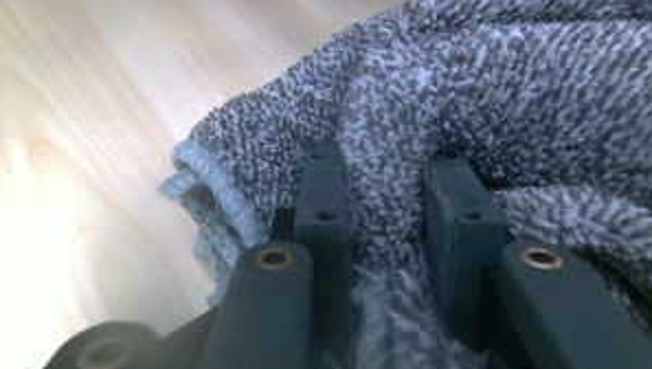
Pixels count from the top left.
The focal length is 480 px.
> Estimate the distance from the camera to the grey cloth at pixel (x=578, y=99).
0.085m
> Estimate the distance from the camera to the point at (x=481, y=359).
0.077m
> Estimate the distance from the camera to the point at (x=369, y=249).
0.086m
> Estimate the distance from the camera to the point at (x=336, y=161).
0.090m
> Estimate the distance from the camera to the point at (x=444, y=356).
0.076m
> Estimate the distance from the camera to the point at (x=38, y=306).
0.135m
> the point at (x=411, y=119) or the point at (x=222, y=49) nearer to camera
The point at (x=411, y=119)
> How far is it from the point at (x=411, y=119) over to the grey cloth at pixel (x=578, y=99)?
0.030m
